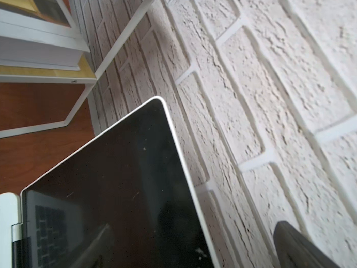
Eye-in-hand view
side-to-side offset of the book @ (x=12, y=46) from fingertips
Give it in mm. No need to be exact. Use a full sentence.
The sideways correction needed to align the end effector with the book @ (x=12, y=46) is 203 millimetres to the left.

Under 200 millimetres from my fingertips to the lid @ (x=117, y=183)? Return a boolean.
True

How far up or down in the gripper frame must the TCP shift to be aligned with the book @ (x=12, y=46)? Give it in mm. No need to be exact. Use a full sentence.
From the hand camera's perspective, the book @ (x=12, y=46) is offset from the gripper centerline by 86 millimetres up.

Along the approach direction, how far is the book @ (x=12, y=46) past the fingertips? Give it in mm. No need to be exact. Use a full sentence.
Along the gripper's pointing direction, the book @ (x=12, y=46) lies ahead of the fingertips by 146 millimetres.

